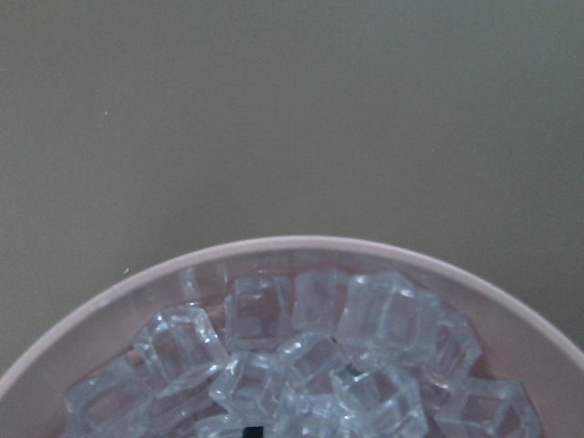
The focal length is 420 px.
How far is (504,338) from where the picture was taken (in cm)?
13.7

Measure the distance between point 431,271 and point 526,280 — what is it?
0.353ft

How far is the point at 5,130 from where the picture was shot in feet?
0.703

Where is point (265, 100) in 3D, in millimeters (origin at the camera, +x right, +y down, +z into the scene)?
(-13, -61, 215)

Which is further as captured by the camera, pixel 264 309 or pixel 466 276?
pixel 466 276

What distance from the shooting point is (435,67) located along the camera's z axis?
21.6 centimetres

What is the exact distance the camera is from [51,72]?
217 millimetres

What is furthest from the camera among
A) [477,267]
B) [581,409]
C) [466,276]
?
[477,267]

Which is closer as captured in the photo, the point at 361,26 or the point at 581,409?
the point at 581,409

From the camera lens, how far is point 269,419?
14.2 cm

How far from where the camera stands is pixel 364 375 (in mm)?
144

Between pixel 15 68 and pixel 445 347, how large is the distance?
240mm

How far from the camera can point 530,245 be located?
20.7 cm

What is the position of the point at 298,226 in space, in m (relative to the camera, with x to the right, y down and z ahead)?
(0.003, 0.003, 0.208)

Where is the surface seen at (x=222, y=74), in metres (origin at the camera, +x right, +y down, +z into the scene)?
(-0.036, -0.075, 0.216)

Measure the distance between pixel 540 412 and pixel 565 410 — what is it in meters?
0.011

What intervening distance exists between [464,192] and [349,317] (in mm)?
105

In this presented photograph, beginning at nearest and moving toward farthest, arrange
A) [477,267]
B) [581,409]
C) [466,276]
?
[581,409] < [466,276] < [477,267]

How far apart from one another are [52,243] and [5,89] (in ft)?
0.275

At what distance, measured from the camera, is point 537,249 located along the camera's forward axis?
20.7 cm

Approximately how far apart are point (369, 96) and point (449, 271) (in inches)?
4.44

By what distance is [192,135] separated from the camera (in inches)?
8.40
